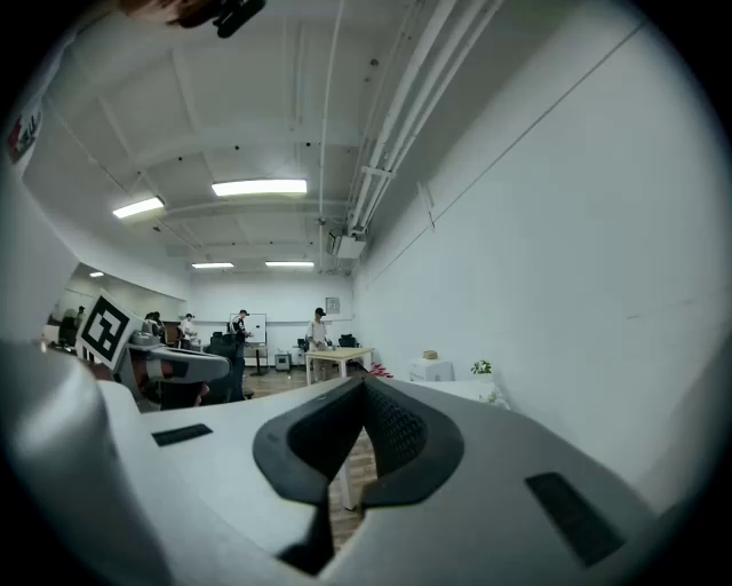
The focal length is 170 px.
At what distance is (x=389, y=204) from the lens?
2.721 meters

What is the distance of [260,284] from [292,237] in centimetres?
222.6

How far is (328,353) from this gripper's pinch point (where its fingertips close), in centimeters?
330.1

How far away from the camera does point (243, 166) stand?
2.081 metres

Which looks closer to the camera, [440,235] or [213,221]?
[440,235]

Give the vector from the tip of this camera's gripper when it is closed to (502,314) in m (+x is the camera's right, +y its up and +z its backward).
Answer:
(0.894, -0.101, -0.826)

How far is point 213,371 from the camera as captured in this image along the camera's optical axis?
148 mm

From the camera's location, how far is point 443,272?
1533 millimetres

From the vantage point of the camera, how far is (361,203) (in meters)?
2.174

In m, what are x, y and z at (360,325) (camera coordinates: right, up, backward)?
(-0.107, -0.997, -4.789)

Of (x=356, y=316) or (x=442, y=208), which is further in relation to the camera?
(x=356, y=316)

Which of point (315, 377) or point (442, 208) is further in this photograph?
point (315, 377)

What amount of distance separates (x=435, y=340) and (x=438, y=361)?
0.934 feet

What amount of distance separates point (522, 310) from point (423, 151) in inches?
77.93

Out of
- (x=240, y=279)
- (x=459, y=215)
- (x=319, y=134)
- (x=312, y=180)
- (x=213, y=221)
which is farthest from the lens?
(x=240, y=279)

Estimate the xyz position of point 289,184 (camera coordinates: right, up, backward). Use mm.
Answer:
(-893, 1261, -1787)

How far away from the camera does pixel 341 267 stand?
5.569 m

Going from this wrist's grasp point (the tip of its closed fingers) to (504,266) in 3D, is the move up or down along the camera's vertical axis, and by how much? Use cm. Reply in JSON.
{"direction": "up", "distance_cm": 20.6}

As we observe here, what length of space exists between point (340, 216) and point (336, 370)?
3723mm

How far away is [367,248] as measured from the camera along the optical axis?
158.87 inches

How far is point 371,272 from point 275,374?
3693 millimetres

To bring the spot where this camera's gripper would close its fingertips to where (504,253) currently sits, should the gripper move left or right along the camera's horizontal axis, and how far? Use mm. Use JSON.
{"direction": "right", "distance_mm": 896}

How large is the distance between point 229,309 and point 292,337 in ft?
7.479

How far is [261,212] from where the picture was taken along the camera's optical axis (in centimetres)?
288.6

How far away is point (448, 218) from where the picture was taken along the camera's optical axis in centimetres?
140.3

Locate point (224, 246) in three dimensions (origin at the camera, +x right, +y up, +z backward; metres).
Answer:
(-3.816, 1.188, -3.888)

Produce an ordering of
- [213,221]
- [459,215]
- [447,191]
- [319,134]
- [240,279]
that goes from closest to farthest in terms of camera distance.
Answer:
[459,215] < [447,191] < [319,134] < [213,221] < [240,279]
